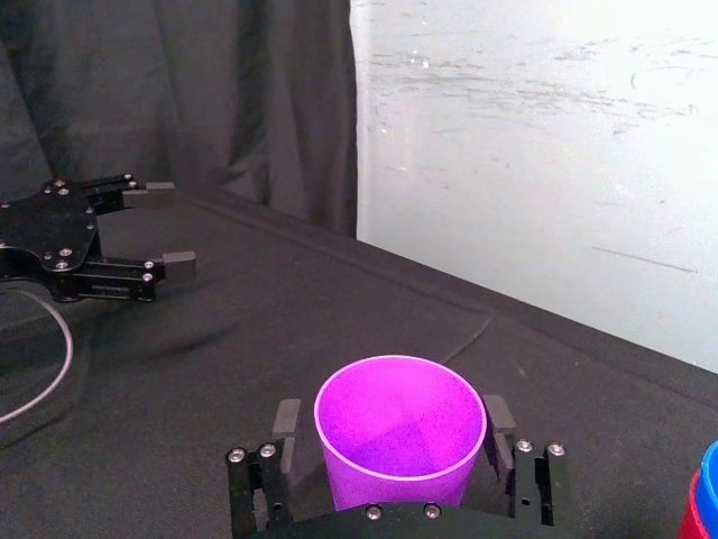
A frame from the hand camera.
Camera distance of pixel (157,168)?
About 71.3 centimetres.

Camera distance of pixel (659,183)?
About 54.1 centimetres.

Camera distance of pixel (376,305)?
About 39.1 centimetres.

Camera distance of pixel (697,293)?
About 55.2 centimetres.

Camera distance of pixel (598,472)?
About 23.7 centimetres.

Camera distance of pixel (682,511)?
About 21.8 centimetres.

